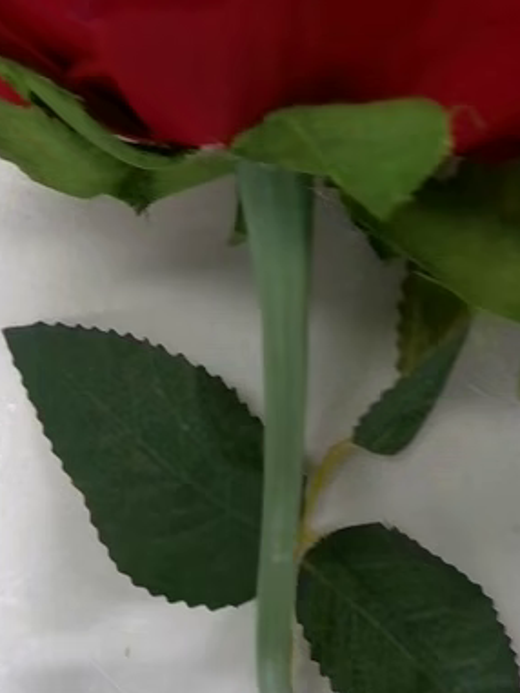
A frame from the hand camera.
Operator: Depth estimate for point 51,642, please. Give it in inches. Digits only.
Robot: 4.9
Operator: depth of point 399,453
Give it in inches. Digits only.
Robot: 4.8
Operator: Could you check if point 517,572 is closer to the camera than 6 inches? Yes or no?
Robot: yes
Operator: How far back from the lens is point 355,510, in inches? Digits only.
Robot: 4.9
Operator: Calculate the distance from point 199,579 to point 355,510. Give it in inches. Digits only.
Robot: 1.2
